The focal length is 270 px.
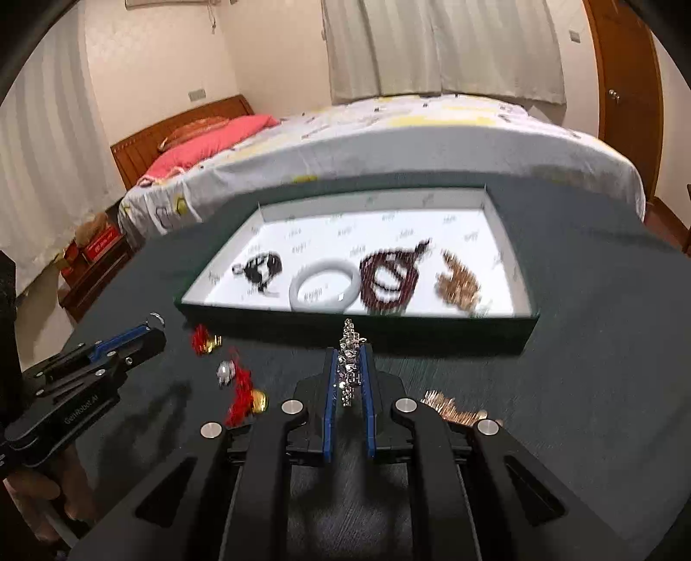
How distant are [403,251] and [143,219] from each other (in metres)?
1.257

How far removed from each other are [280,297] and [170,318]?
160 millimetres

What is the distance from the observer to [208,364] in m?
0.213

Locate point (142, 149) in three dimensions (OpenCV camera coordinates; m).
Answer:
(-1.259, -0.854, 1.066)

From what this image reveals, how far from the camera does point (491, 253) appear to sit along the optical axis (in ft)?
0.777

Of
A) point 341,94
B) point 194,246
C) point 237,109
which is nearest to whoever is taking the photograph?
point 194,246

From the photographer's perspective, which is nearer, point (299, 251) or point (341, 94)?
point (299, 251)

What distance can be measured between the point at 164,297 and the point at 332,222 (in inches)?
10.51

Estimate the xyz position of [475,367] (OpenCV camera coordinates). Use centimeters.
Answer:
(8.6, 5.3, 16.1)

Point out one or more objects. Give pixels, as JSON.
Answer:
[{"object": "crystal bracelet", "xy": [349, 367]}, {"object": "white bangle", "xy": [324, 289]}]

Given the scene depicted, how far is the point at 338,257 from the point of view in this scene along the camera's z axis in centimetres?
28.3

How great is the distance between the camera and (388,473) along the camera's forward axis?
125mm

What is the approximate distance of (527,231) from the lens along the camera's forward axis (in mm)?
257

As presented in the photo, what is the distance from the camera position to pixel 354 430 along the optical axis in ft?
0.492

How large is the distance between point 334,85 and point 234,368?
205.2cm

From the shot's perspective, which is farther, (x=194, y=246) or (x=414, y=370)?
(x=194, y=246)

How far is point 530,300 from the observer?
155 millimetres

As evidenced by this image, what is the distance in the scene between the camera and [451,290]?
0.206m
